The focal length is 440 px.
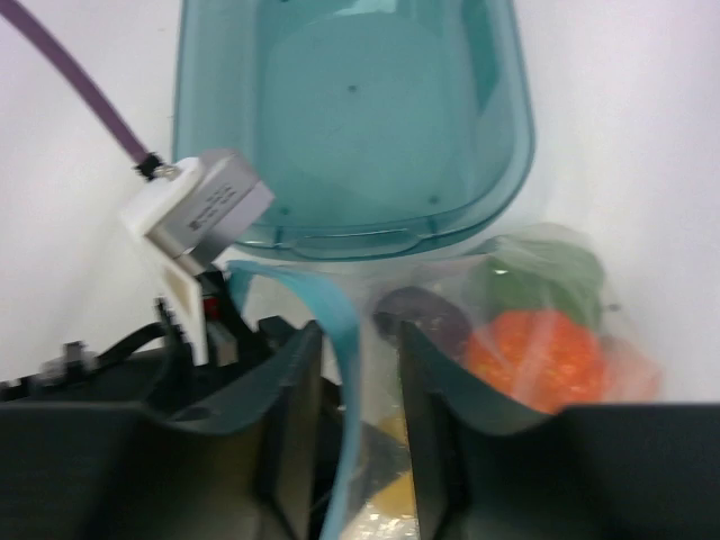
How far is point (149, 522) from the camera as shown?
1.36 inches

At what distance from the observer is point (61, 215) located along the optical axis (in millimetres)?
393

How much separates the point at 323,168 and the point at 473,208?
0.159 m

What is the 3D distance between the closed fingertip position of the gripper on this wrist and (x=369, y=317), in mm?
198

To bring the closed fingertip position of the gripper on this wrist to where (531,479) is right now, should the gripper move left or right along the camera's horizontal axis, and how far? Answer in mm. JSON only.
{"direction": "right", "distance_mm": 16}

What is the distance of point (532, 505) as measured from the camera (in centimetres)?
3.8

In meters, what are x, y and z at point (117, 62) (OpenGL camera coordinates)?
(-0.249, 0.214, -0.439)

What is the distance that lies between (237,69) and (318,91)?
0.252 ft

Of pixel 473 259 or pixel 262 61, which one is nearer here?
pixel 473 259

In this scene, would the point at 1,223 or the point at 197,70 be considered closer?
the point at 197,70

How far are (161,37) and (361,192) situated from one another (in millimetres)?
274

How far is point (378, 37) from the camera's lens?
1.397 feet

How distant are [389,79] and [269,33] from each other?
133mm

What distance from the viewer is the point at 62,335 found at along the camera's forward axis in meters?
0.361

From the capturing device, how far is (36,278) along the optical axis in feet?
1.237

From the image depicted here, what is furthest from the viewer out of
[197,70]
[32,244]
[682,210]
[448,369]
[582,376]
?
[32,244]

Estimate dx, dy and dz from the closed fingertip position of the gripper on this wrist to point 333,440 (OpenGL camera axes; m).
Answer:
(-0.011, -0.047, -0.028)

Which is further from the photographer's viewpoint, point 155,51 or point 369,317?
point 155,51

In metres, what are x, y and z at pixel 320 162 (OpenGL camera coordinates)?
(-0.039, 0.100, -0.392)

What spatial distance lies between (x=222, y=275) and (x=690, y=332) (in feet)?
1.129

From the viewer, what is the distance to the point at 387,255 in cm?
29.5

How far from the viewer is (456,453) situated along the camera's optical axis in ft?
0.167

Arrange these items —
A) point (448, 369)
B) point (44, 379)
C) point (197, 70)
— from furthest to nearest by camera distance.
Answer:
point (197, 70), point (44, 379), point (448, 369)

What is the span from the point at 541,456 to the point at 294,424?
5.2cm

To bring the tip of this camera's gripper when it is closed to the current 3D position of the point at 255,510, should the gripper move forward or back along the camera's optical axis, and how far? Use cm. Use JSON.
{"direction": "back", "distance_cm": 8.7}

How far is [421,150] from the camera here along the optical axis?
38.9 centimetres

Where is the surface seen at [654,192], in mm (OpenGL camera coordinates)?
(243, 69, -365)
